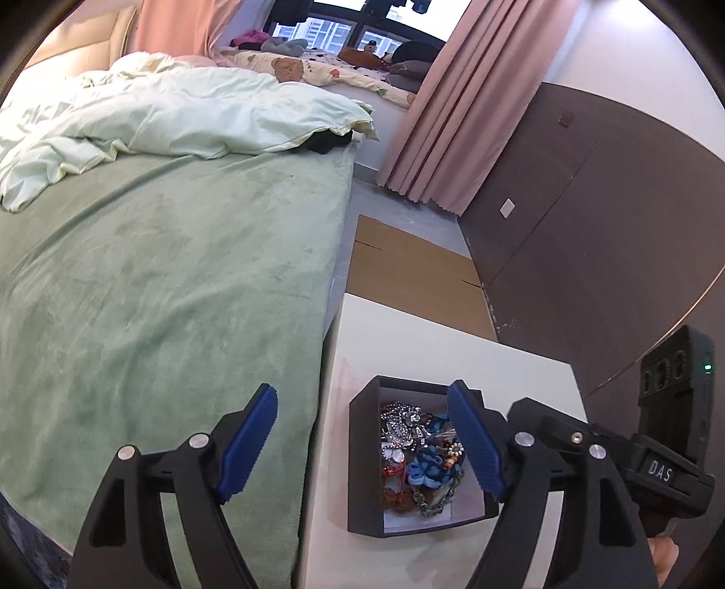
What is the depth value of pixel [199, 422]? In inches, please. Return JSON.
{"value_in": 7.2}
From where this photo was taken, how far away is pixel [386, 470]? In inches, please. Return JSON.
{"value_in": 7.5}
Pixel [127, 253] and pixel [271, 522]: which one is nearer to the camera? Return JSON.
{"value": "pixel [271, 522]"}
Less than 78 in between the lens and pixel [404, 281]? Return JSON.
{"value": true}
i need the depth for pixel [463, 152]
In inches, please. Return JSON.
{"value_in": 54.5}
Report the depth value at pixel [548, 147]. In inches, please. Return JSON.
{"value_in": 38.7}
